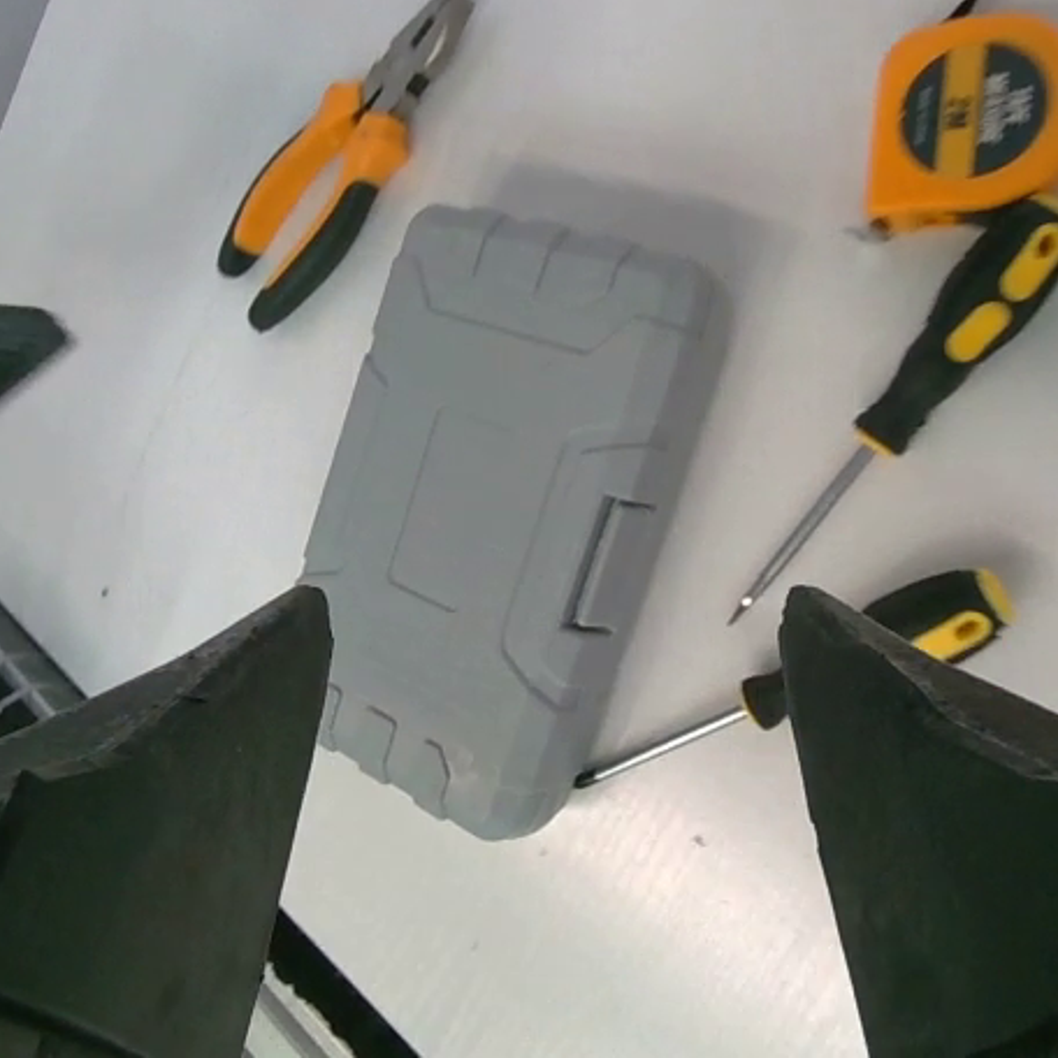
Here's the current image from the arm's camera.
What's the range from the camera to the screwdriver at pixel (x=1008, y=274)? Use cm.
25 centimetres

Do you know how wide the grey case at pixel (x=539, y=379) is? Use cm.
12 centimetres

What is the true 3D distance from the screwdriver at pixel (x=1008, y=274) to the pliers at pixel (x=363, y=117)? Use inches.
10 inches

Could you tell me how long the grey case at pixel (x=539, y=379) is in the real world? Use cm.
19 centimetres

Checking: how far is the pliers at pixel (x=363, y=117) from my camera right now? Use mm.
370 millimetres

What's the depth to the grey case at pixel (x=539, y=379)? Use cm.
29 centimetres

